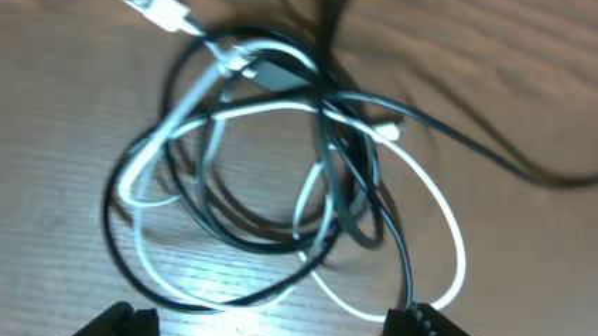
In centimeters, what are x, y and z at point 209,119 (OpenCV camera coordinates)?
(-4.7, -2.5, 23.8)

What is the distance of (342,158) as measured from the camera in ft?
0.829

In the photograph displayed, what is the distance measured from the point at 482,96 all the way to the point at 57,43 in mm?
227

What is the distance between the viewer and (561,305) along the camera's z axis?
30.4 centimetres

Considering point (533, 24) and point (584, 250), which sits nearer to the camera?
point (533, 24)

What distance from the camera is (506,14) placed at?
0.834 ft

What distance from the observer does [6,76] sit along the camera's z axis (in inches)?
8.57

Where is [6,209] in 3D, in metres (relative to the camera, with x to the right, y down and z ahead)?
(-0.154, 0.022, 0.232)

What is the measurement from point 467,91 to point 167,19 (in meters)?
0.165

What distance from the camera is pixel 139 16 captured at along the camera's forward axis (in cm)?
22.2

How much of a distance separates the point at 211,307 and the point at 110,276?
2.32 inches

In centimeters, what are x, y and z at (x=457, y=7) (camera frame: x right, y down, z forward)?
(8.4, -8.5, 24.9)

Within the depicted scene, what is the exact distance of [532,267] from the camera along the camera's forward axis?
0.294 metres

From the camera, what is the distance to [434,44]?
0.823 feet

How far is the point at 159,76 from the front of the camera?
0.230 meters

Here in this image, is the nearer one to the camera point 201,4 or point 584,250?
point 201,4

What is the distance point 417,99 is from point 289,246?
0.108m

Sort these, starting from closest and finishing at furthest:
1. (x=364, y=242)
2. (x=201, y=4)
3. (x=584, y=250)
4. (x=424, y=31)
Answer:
(x=201, y=4) < (x=424, y=31) < (x=364, y=242) < (x=584, y=250)

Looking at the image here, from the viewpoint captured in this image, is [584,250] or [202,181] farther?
[584,250]

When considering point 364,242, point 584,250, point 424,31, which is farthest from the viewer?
point 584,250

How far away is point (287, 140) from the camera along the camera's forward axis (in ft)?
0.817

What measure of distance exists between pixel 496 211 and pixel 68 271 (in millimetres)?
249
